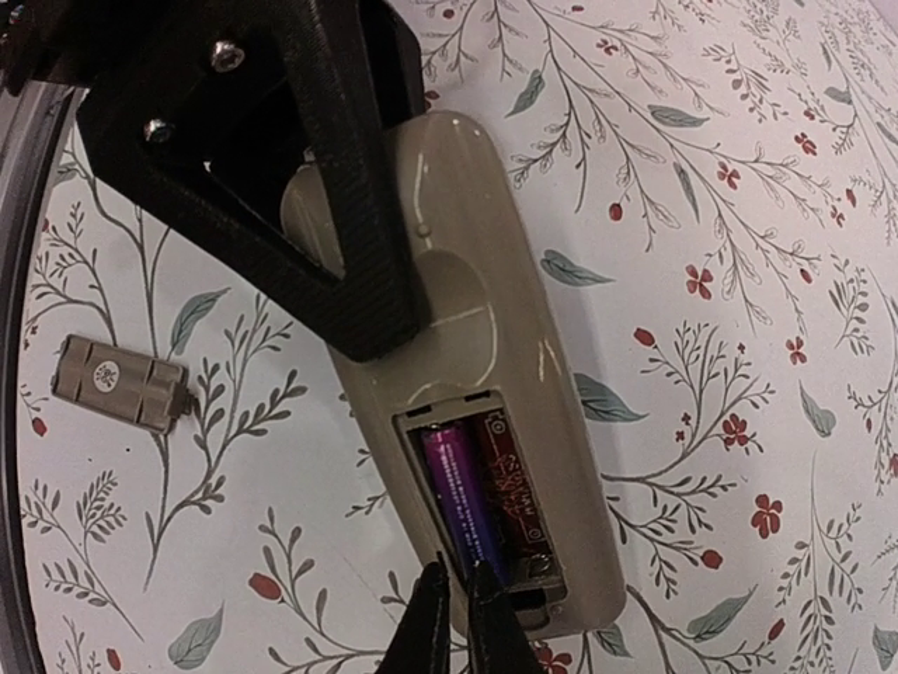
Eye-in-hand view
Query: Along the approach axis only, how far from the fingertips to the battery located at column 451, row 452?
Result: 1.5 cm.
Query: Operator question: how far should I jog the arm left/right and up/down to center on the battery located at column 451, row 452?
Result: 0.1 cm left, 2.3 cm up.
